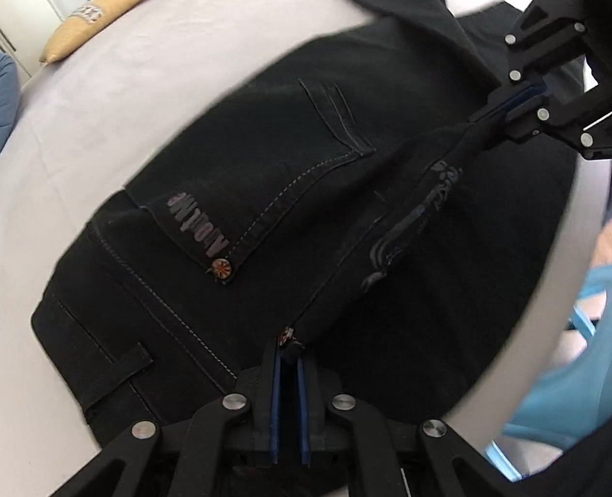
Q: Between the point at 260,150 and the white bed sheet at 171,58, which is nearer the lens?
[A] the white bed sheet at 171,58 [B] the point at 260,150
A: [B]
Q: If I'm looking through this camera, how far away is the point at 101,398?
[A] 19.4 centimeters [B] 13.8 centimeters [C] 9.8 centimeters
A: [B]
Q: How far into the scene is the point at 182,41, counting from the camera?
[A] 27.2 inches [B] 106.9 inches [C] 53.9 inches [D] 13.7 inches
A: [D]
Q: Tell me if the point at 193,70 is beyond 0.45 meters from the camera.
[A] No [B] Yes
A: [A]
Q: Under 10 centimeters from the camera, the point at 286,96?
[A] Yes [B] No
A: [B]
